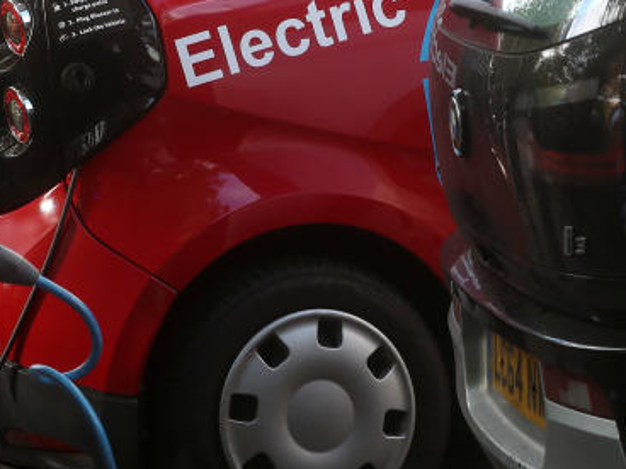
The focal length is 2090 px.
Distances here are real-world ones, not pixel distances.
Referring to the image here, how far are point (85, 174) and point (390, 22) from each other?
0.73 meters

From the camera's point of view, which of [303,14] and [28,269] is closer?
[28,269]

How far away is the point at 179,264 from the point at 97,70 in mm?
437

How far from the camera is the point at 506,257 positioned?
3537mm

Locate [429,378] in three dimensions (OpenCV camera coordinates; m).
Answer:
(0.26, 0.32, 4.64)

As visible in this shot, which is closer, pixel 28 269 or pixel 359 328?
pixel 28 269

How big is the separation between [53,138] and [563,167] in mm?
1476

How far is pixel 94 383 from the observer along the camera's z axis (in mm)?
4432

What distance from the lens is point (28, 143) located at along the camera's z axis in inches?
173

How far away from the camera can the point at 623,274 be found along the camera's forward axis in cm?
314

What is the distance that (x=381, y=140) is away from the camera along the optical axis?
453 centimetres

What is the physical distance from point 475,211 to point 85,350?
1.11 meters

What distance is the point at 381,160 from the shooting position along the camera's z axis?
4.53 m

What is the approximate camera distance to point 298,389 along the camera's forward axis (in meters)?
4.54

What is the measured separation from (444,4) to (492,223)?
1.81ft

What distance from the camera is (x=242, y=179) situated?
4.40 metres

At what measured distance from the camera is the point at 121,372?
4413mm

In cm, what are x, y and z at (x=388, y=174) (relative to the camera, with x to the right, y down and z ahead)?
(16, -13, 454)

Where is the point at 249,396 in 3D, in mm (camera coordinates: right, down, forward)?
(-137, 350, 4510)

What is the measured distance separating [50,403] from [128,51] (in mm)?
761
